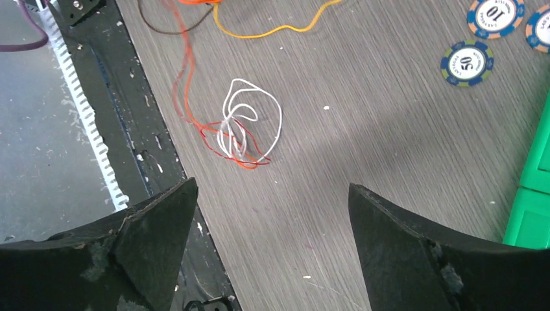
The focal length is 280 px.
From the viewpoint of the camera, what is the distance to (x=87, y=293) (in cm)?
6.5

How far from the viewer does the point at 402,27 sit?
0.856 feet

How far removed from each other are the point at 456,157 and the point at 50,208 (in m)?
0.55

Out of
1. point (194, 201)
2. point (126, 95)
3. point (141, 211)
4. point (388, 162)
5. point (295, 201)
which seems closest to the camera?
point (141, 211)

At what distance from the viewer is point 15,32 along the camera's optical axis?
0.42m

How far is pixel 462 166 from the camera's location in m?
0.26

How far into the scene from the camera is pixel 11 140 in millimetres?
447

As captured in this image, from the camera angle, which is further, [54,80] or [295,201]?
[54,80]

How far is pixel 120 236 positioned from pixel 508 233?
27.5 cm

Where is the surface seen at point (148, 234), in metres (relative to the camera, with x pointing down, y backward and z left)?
(0.027, -0.096, 0.044)

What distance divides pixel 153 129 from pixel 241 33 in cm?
16.5

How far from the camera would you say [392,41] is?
265 mm

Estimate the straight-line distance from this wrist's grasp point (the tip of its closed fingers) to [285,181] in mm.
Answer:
162

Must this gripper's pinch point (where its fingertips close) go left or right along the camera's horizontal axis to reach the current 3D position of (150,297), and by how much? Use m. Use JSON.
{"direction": "left", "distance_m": 0.041}

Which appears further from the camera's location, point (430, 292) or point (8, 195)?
point (8, 195)

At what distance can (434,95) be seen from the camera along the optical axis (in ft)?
0.84

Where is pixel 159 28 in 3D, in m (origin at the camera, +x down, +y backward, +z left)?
(-0.159, -0.346, 0.145)

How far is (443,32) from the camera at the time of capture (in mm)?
251

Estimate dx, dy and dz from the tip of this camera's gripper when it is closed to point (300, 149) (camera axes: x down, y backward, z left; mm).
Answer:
(-24, -153, -29)

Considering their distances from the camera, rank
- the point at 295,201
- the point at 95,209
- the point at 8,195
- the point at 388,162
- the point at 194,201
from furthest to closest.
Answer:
1. the point at 8,195
2. the point at 95,209
3. the point at 295,201
4. the point at 388,162
5. the point at 194,201

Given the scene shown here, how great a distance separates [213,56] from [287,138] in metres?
0.13

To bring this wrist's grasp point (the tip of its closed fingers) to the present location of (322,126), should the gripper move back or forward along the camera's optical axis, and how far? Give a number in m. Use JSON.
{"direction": "forward", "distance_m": 0.143}

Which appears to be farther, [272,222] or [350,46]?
[272,222]

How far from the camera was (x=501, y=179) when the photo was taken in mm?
246

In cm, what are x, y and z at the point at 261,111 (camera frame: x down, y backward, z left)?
(-5.0, -31.3, 1.7)

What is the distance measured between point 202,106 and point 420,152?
0.796ft

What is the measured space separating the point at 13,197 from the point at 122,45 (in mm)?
327
